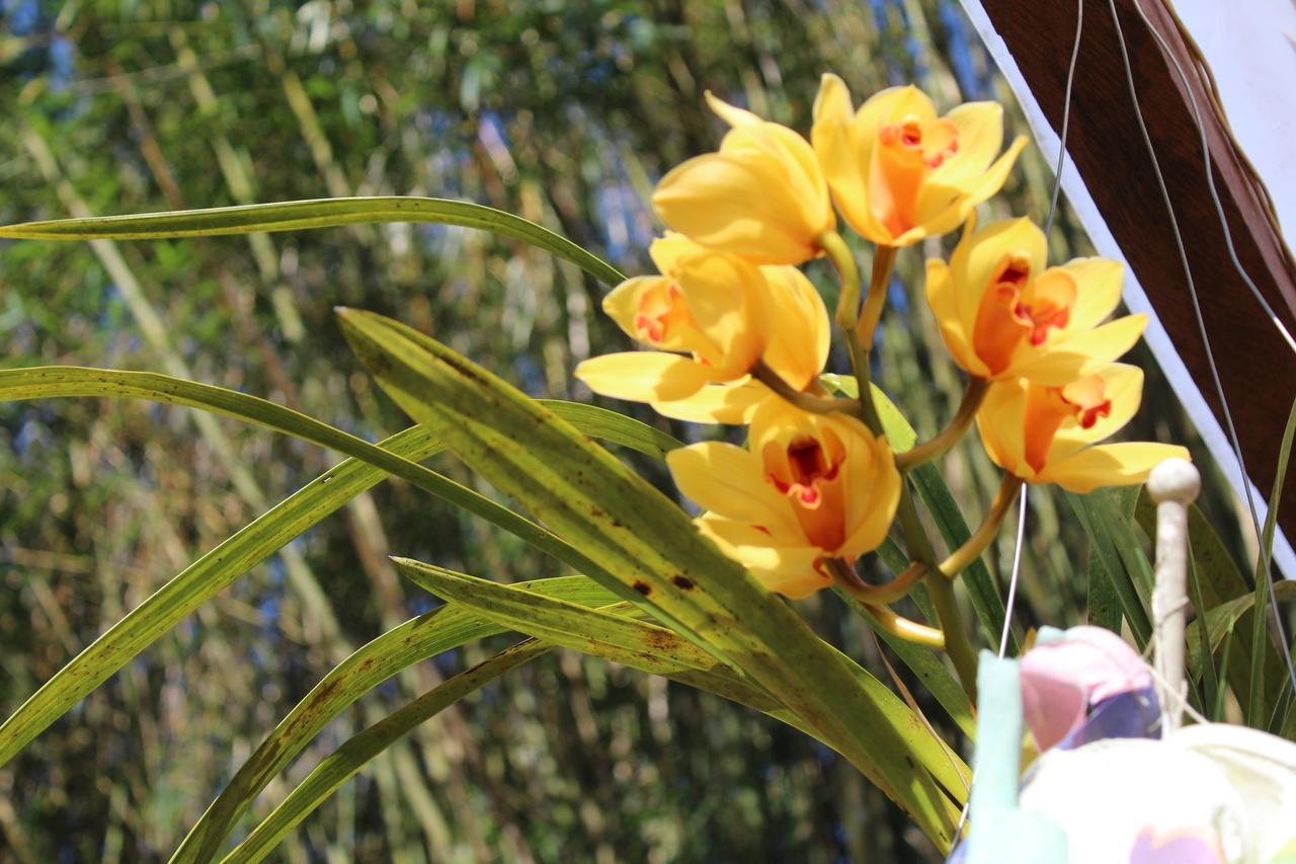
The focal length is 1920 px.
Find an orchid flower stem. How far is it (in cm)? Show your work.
Position in the image: (939, 595)
Edge pixels: (899, 488), (975, 703)
Apparent size = sqrt((975 - 899)**2 + (703 - 488)**2) = 228 px
True size ~ 7.1 cm
Distance from the camera = focal length * true size / apparent size = 1920 * 7.1 / 228 = 59.8 cm
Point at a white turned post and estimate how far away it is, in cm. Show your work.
Position in the image: (1170, 581)
Edge pixels: (1167, 732), (1173, 460)
Apparent size = sqrt((1173 - 1167)**2 + (732 - 460)**2) = 272 px
True size ~ 7.8 cm
Distance from the camera = focal length * true size / apparent size = 1920 * 7.8 / 272 = 55.1 cm
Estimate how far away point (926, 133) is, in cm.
59.1
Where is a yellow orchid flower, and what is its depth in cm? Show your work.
Position in the image: (711, 332)
Edge pixels: (578, 366), (827, 314)
Apparent size = sqrt((827 - 578)**2 + (366 - 314)**2) = 254 px
True size ~ 7.8 cm
Distance from the camera = focal length * true size / apparent size = 1920 * 7.8 / 254 = 59.0 cm
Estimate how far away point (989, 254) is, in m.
0.585
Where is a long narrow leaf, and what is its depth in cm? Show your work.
Position in the image: (646, 549)
Edge pixels: (340, 310), (952, 813)
Apparent size = sqrt((952 - 340)**2 + (813 - 310)**2) = 792 px
True size ~ 23.4 cm
Distance from the camera = focal length * true size / apparent size = 1920 * 23.4 / 792 = 56.7 cm
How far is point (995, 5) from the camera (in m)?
0.789
